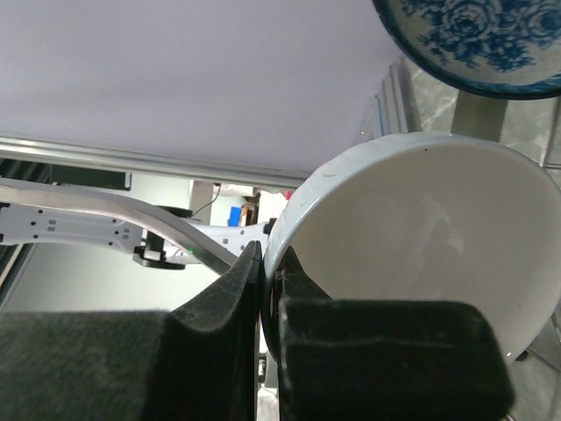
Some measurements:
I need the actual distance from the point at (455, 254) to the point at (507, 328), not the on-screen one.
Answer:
1.5 inches
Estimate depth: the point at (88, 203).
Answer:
7.3 inches
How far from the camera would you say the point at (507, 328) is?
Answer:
6.0 inches
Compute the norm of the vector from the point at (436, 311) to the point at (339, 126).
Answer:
24.0 inches
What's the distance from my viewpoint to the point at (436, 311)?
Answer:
1.3 inches
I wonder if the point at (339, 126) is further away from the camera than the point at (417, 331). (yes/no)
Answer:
yes
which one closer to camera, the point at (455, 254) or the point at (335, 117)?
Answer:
the point at (455, 254)
